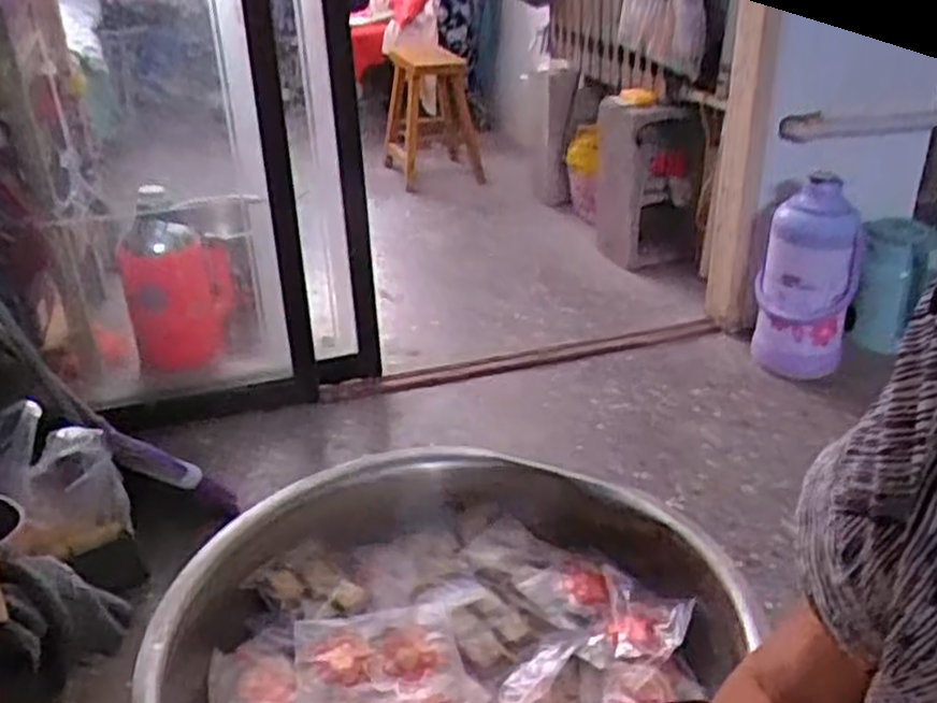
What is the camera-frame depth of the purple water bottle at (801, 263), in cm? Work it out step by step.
Edges: (832, 172), (783, 378)
Real size across the view ≈ 37.3 cm
Size in pixels = √((832 − 783)² + (378 − 172)²) = 212 px
Focal length ≈ 860 px
Depth = focal length × real size / size in pixels = 860 × 37.3 / 212 = 151.3 cm
